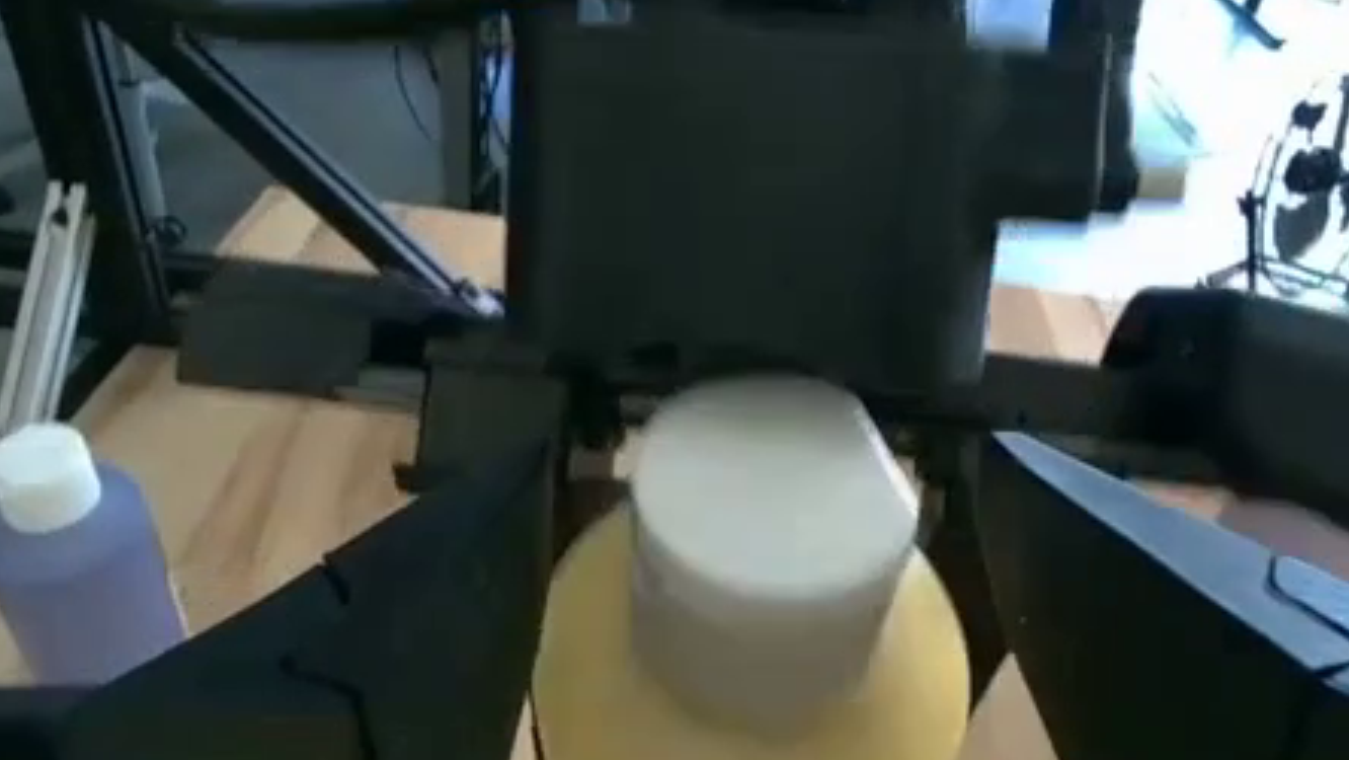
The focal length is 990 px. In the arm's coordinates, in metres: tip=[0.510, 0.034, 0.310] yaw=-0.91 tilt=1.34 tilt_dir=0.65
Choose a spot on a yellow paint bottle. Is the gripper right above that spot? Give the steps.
Yellow paint bottle: pixel (761, 646)
Spot straight below the gripper: (788, 482)
Error right in the picture ≈ -0.004 m
Error up in the picture ≈ -0.021 m
Picture right, in the arm's axes = (cos(yaw), sin(yaw)) = (cos(-0.91), sin(-0.91)) = (0.614, -0.790)
Picture up, in the arm's axes = (-sin(yaw), cos(yaw)) = (0.790, 0.614)
Move = error right * picture right + error up * picture up = -0.004 * (0.614, -0.790) + (-0.021) * (0.790, 0.614) = (-0.019, -0.010) m
Target = tip + move = (0.510, 0.034) + (-0.019, -0.010) = (0.491, 0.024) m
Length of the move = sqrt((-0.019)^2 + (-0.010)^2) = 0.021 m
Lined up (within 0.02 m)? 0.021 >= 0.02, so no
